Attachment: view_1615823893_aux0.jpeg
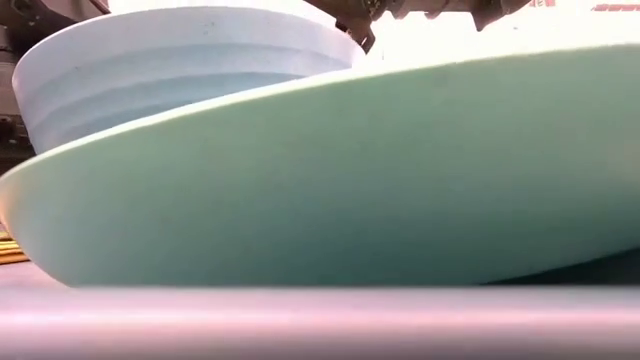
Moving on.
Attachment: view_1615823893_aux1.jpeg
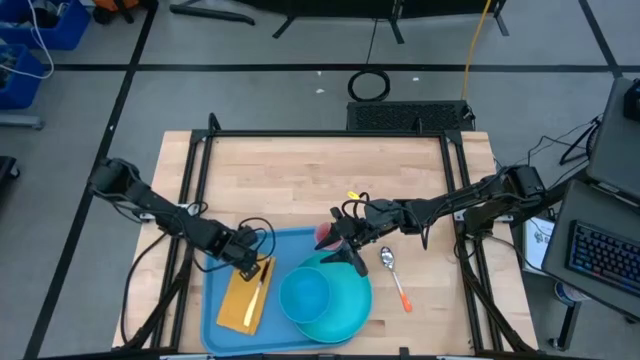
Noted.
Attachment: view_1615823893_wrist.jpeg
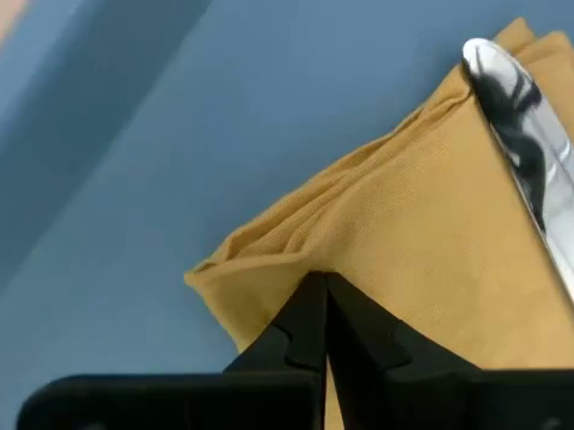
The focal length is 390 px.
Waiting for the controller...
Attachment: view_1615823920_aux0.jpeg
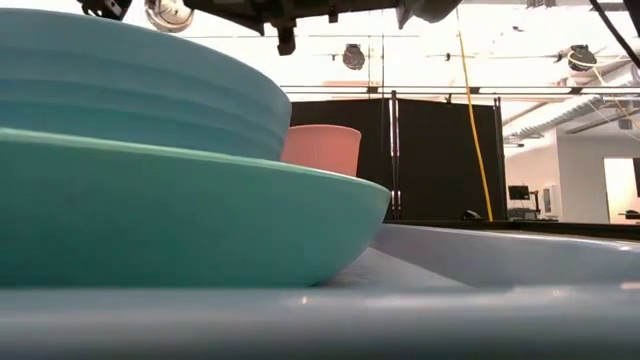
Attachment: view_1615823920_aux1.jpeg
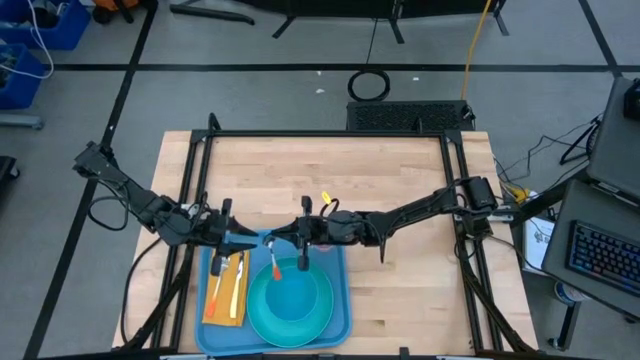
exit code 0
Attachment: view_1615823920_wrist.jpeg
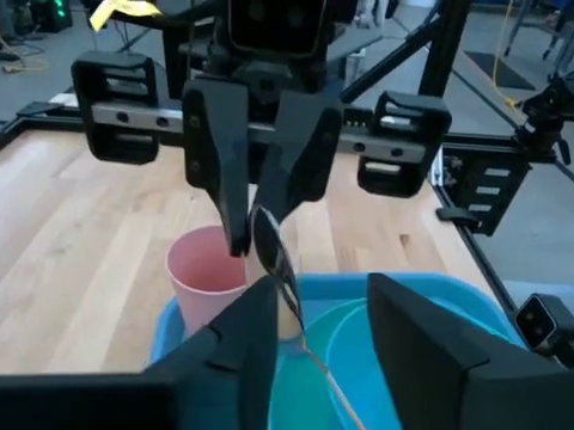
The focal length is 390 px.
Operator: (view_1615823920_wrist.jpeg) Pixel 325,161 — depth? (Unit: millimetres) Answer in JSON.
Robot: {"answer_mm": 185}
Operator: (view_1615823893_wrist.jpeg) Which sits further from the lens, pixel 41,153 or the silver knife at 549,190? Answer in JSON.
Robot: {"answer": "silver knife at 549,190"}
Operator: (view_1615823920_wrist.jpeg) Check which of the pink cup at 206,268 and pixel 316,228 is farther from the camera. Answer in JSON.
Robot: {"answer": "pixel 316,228"}
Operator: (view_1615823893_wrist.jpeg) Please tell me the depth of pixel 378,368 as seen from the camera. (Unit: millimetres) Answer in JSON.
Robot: {"answer_mm": 60}
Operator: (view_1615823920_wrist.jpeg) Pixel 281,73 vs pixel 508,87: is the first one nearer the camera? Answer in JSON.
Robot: {"answer": true}
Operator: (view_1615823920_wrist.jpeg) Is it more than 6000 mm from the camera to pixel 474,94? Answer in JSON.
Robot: {"answer": false}
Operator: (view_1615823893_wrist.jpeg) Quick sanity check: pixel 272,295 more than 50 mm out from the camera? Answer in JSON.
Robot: {"answer": true}
